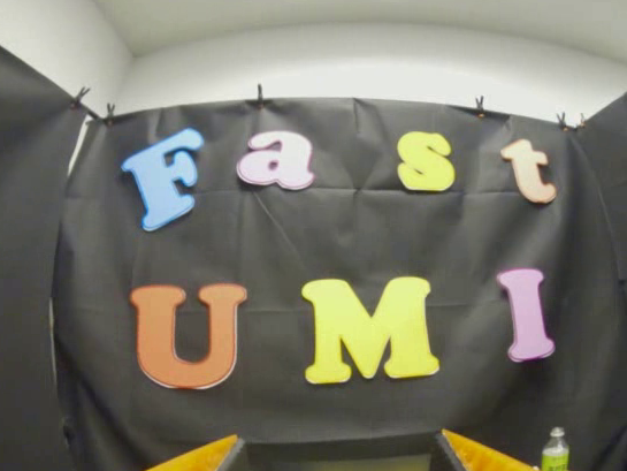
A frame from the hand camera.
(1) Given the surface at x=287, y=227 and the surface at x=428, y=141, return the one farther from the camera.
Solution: Looks like the surface at x=428, y=141.
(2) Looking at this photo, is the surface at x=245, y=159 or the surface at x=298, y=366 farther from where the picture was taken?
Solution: The farther one is the surface at x=245, y=159.
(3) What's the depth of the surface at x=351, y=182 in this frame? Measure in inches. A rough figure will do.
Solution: 43 in, roughly.
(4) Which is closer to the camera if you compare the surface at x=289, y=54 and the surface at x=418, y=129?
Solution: The surface at x=418, y=129 is closer to the camera.
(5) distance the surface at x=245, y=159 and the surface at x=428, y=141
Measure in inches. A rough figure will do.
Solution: 24 in or so.
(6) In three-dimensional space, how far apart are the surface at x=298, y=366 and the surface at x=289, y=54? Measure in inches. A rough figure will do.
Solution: Estimated: 68 in.
